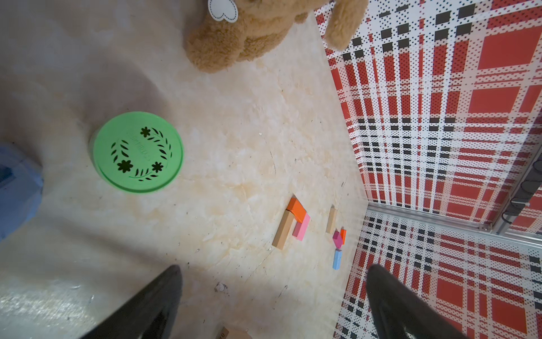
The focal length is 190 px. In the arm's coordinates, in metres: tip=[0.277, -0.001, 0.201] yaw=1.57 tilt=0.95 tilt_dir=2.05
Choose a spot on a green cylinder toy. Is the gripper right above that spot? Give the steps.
Green cylinder toy: at (137, 152)
Spot straight below the gripper: (143, 207)
Offset right in the image ≈ -0.017 m
Offset up in the image ≈ 0.057 m
Image right, in the arm's axes = (cos(yaw), sin(yaw)) = (cos(1.57), sin(1.57)) = (0.001, 1.000)
Image up, in the arm's axes = (-sin(yaw), cos(yaw)) = (-1.000, 0.001)
Move = offset right × image right + offset up × image up = -0.017 × (0.001, 1.000) + 0.057 × (-1.000, 0.001) = (-0.057, -0.017) m
Target = tip + move = (0.277, -0.001) + (-0.057, -0.017) = (0.220, -0.018) m
Length of the move = √((-0.057)² + (-0.017)²) = 0.059 m
Lined up (within 0.02 m)? 0.059 ≥ 0.02, so no
